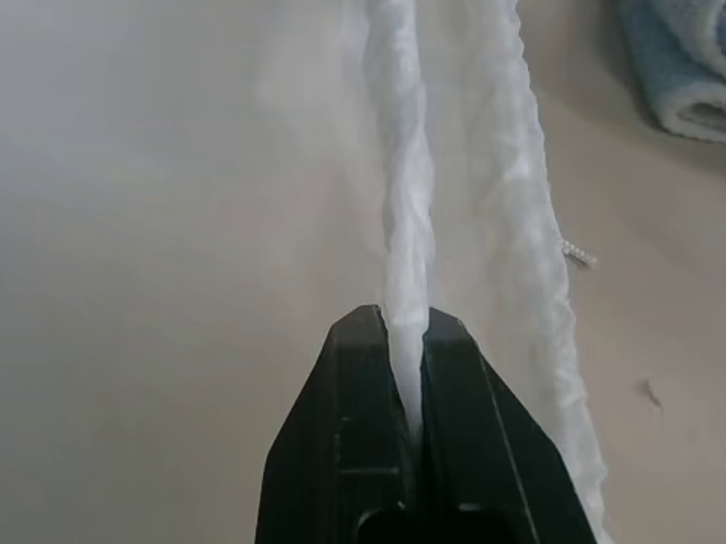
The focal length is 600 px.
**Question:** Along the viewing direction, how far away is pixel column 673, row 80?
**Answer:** 240 mm

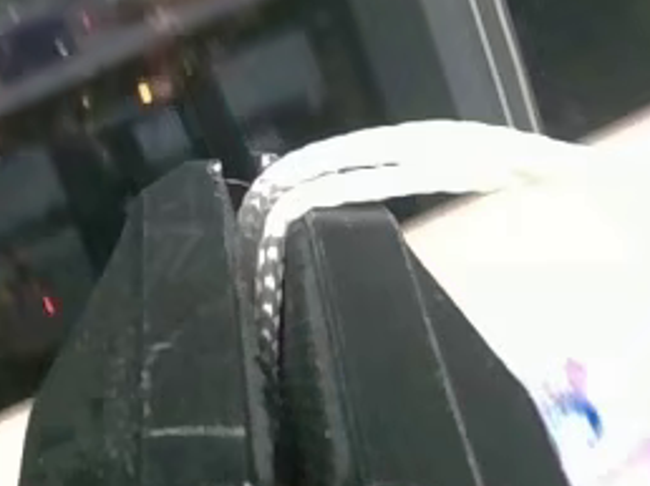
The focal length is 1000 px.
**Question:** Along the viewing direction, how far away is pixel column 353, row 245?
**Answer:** 80 mm

